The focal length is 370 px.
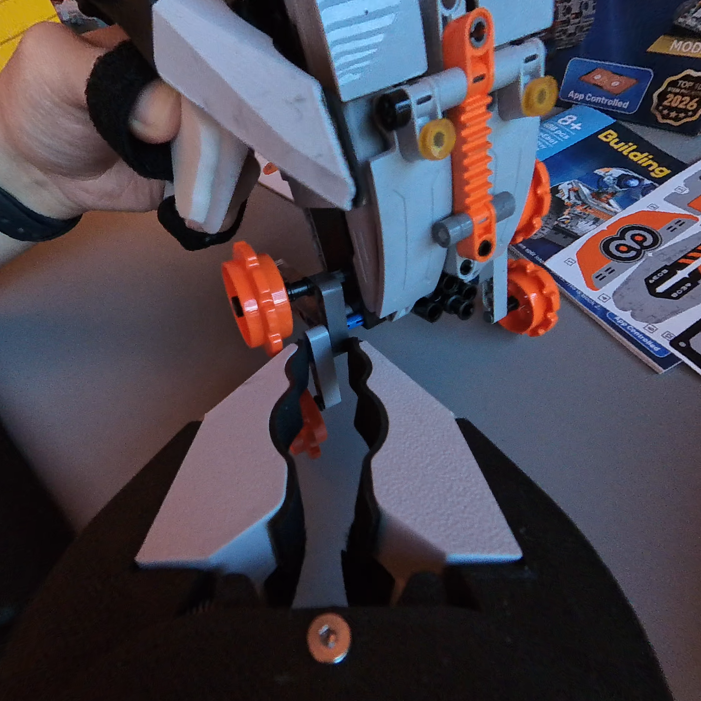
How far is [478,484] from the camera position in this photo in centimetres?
7.6

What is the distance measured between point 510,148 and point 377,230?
0.045 meters

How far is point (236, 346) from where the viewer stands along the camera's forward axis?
0.220m

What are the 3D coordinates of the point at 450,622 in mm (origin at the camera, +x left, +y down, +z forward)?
(-14, 38, 49)

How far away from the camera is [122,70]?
0.113m

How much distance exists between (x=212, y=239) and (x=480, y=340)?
0.496ft

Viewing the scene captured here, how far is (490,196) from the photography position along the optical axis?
0.364 ft

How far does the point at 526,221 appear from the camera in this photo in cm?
16.4

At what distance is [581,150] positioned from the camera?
0.265m

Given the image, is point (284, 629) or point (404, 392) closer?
point (284, 629)

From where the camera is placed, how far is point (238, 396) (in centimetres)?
10.1

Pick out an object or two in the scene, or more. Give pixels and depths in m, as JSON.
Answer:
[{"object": "grey beam", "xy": [326, 367], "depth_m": 0.142}, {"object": "grey table", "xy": [571, 449], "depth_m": 0.165}, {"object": "model", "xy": [401, 204], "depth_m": 0.103}, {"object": "booklet", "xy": [588, 185], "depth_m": 0.249}, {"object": "blue box", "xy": [684, 32], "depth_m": 0.235}, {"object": "orange toothed beam", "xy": [473, 137], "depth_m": 0.100}]

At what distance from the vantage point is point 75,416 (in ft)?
0.681

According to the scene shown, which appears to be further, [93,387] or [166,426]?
[93,387]

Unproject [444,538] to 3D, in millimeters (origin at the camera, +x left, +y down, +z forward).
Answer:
(-17, 34, 65)

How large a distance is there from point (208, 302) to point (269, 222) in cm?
7.8

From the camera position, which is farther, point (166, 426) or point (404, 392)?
point (166, 426)

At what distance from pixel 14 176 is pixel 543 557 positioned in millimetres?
238
